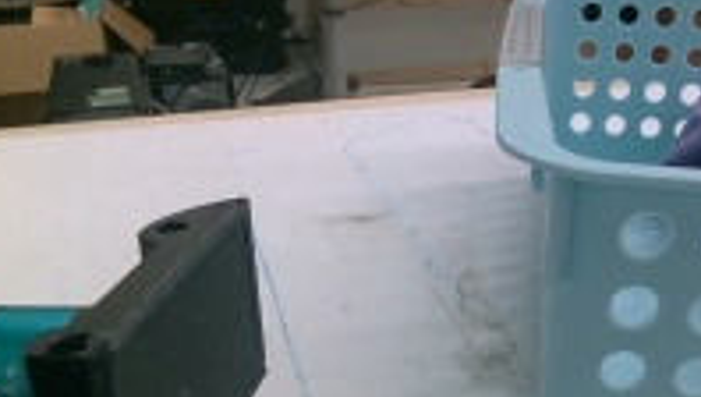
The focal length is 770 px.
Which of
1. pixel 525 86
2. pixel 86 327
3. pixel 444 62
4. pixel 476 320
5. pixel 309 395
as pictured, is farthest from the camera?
pixel 444 62

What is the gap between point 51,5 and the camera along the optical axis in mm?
2487

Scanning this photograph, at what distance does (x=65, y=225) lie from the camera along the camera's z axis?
1.004 ft

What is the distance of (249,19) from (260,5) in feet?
0.20

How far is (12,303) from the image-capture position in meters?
0.26

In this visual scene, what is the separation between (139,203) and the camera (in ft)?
1.05

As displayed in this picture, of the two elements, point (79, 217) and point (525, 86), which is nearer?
point (525, 86)

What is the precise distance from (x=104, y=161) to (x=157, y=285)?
0.30 m

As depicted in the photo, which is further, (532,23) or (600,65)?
(600,65)

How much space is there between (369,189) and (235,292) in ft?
0.76

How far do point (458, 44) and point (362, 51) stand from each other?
25.1cm

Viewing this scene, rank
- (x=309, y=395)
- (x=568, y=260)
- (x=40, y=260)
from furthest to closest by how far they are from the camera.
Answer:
1. (x=40, y=260)
2. (x=309, y=395)
3. (x=568, y=260)

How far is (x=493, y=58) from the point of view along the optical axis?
202.0cm

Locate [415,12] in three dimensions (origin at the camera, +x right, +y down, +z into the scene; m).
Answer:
(0.169, -0.460, 1.929)

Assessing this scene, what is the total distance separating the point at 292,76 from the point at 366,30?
0.84 metres

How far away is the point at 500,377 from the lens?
0.689ft

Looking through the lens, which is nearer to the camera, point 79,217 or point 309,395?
point 309,395

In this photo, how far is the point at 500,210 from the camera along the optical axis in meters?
0.30

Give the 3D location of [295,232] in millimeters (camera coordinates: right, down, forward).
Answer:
(-19, 13, 294)

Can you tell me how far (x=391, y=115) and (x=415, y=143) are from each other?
0.143 ft

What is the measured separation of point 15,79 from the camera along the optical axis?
7.495 feet

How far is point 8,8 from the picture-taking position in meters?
2.44

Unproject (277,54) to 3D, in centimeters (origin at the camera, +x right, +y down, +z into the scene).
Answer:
(-24.0, -50.2, 281.4)
